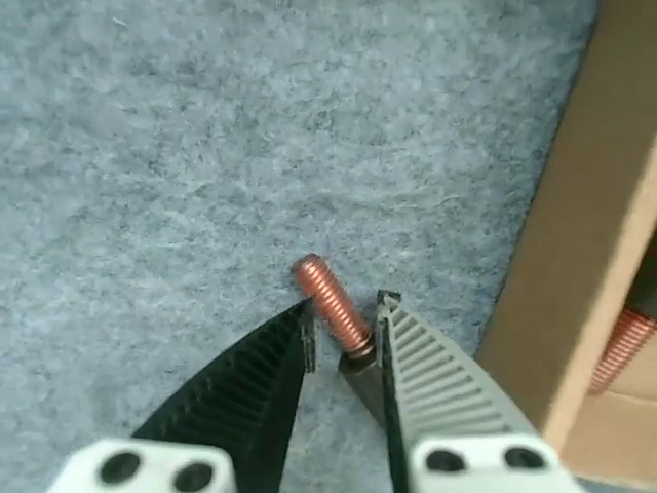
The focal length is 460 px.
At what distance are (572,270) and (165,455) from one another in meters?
0.09

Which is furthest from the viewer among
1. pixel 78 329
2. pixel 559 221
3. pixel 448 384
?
pixel 78 329

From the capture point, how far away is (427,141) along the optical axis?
12.5 centimetres

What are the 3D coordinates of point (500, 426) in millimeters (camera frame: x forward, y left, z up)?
(81, -30, -32)

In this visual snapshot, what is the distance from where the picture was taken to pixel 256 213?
130mm

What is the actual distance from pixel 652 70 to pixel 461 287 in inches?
2.71

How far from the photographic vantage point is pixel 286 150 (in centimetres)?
12.6

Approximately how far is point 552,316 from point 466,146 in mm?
49

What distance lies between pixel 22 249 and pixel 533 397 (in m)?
0.14

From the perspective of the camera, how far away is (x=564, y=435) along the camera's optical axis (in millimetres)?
103

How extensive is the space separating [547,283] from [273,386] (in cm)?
7.0

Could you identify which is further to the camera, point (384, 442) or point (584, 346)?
point (384, 442)

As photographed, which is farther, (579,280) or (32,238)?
(32,238)

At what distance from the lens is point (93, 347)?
0.14 metres

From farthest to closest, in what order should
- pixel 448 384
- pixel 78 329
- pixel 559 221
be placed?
pixel 78 329 > pixel 559 221 > pixel 448 384

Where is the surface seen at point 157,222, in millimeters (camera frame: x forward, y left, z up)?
(131, 48, 7)

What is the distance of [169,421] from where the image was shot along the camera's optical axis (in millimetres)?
86

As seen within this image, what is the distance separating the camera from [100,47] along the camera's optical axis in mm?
120

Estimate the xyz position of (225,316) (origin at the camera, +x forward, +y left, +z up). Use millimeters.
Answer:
(137, 31, -21)

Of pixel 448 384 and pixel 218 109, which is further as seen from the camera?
pixel 218 109

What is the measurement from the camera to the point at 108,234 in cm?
13.2

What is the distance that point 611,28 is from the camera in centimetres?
11.1

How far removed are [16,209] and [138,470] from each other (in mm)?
93
